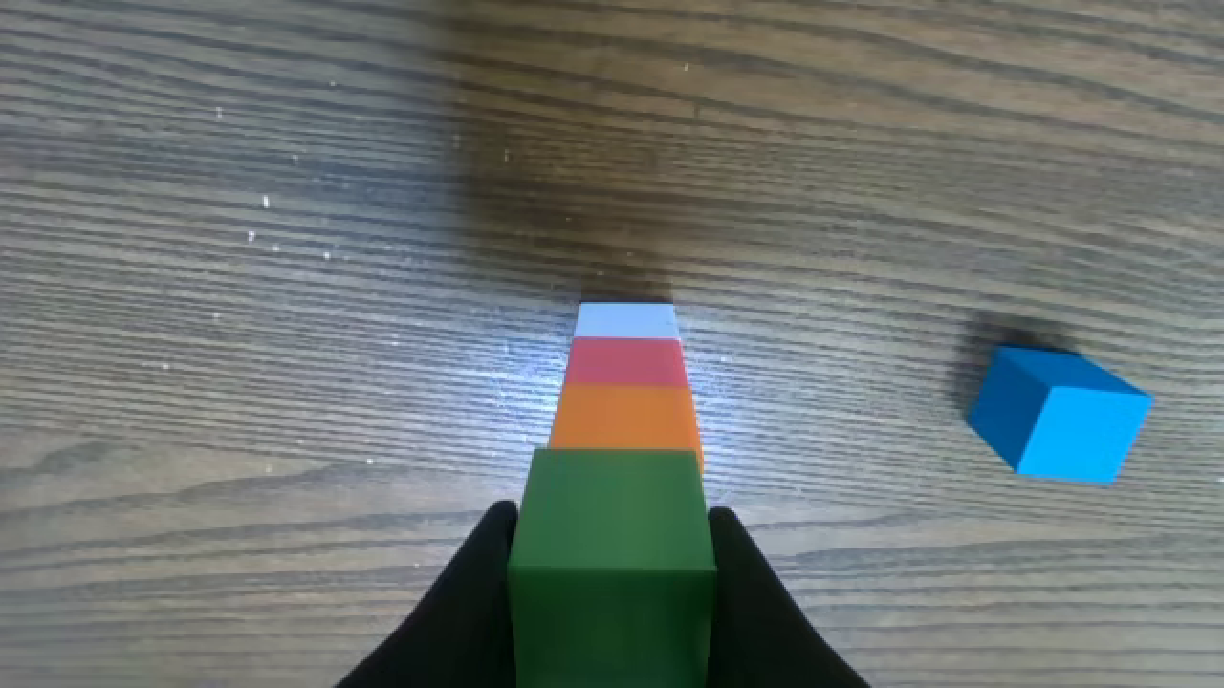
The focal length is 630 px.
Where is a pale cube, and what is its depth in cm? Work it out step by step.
Pixel: (626, 320)
Opposite edges: (578, 319), (676, 321)
Span in pixels = sqrt((676 - 578)^2 + (321 - 319)^2) = 98 px
Actual span ≈ 2.5 cm
Distance = focal length * actual span / span in pixels = 630 * 2.5 / 98 = 16.1 cm
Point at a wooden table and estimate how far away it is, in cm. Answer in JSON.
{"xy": [228, 228], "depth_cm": 16.7}
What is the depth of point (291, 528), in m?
0.203
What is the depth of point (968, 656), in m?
0.219
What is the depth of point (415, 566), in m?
0.208
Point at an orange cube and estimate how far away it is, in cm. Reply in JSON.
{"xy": [628, 415], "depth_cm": 11.2}
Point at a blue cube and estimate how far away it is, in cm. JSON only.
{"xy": [1058, 409], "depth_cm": 15.4}
